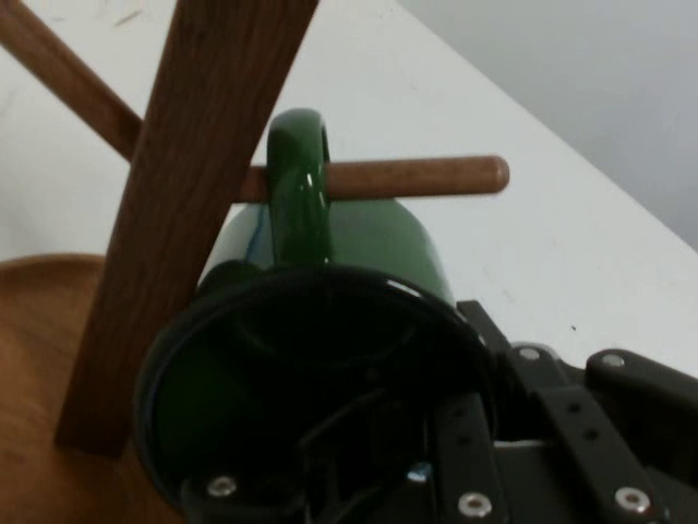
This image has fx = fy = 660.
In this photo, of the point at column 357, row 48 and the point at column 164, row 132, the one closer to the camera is the point at column 164, row 132.
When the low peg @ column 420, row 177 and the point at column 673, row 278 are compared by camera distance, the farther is the point at column 673, row 278.
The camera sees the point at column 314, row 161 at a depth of 15.2 cm.
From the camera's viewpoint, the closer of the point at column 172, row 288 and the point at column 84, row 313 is the point at column 172, row 288.
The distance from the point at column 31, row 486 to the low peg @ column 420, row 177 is 15.5 cm.
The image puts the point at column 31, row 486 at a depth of 20.5 cm.
